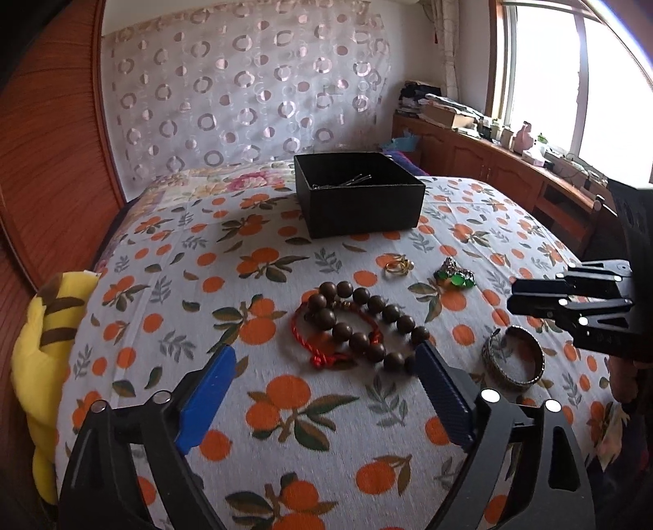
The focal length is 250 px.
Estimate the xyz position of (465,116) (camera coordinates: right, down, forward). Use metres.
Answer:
(0.993, -1.144, 1.308)

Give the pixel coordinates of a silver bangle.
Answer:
(514,359)

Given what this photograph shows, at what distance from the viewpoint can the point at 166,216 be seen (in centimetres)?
31.0

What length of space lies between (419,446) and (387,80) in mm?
2414

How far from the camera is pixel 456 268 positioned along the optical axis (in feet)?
0.76

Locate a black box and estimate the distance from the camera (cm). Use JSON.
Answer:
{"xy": [358, 200], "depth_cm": 23.9}

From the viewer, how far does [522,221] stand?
0.33m

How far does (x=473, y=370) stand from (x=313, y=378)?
0.12m

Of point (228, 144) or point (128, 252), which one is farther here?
point (228, 144)

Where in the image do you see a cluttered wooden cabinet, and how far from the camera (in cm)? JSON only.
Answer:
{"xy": [489, 163], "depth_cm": 117.6}

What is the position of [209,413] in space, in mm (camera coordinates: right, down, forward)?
(-41, 49, 73)

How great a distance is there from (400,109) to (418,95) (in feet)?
0.89

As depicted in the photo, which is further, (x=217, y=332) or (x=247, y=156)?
(x=247, y=156)

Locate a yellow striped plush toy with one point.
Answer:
(37, 347)

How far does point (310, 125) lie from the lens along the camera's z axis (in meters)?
1.81

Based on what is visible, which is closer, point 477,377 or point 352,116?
point 477,377

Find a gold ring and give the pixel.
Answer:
[397,265]

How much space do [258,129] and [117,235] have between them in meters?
1.49

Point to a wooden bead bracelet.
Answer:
[367,322]

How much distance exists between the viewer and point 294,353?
166 millimetres

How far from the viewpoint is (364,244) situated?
0.845 feet

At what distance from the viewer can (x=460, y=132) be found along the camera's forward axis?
4.369ft

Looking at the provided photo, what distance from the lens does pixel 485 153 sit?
3.872 ft
